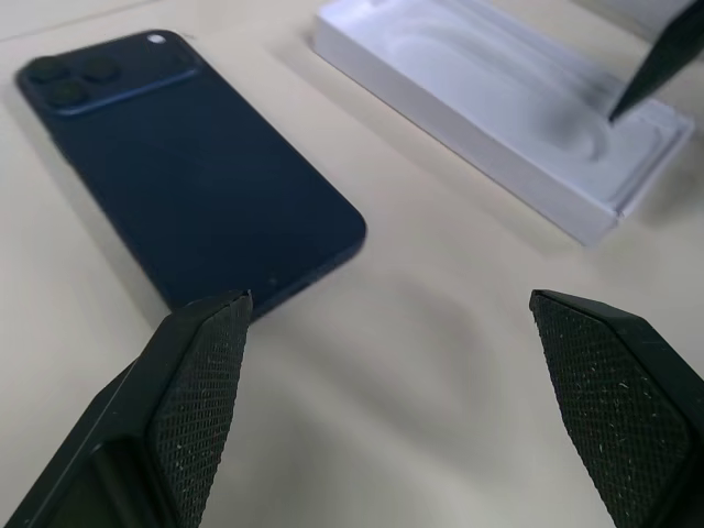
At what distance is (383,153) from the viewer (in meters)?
0.195

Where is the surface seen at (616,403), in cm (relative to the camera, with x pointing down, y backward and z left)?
(2.2, -7.0, -4.3)

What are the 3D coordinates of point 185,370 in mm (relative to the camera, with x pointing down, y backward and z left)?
(16, -65, 25)

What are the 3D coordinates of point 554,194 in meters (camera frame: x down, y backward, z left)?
(-0.030, -0.179, -0.084)

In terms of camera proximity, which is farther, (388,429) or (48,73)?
(48,73)

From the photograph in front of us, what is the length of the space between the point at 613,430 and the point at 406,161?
14.6cm

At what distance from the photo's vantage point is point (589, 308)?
8.2cm

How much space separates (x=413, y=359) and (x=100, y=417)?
0.099 meters

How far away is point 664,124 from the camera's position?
219mm

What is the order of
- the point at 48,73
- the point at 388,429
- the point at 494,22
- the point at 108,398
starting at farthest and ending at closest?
the point at 494,22, the point at 48,73, the point at 388,429, the point at 108,398

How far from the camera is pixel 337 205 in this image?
0.544 ft

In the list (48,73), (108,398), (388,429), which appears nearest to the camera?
(108,398)

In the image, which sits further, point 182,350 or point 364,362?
point 364,362

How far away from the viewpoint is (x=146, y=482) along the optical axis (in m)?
0.057

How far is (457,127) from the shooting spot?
0.195m

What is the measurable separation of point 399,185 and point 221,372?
0.126 metres

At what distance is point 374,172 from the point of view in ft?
0.616

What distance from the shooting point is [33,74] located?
6.95 inches

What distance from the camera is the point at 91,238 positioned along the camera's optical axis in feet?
0.492

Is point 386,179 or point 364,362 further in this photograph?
point 386,179

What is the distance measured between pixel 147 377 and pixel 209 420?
1.6 centimetres

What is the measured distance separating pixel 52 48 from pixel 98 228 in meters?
0.115

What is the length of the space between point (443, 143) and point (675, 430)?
167mm
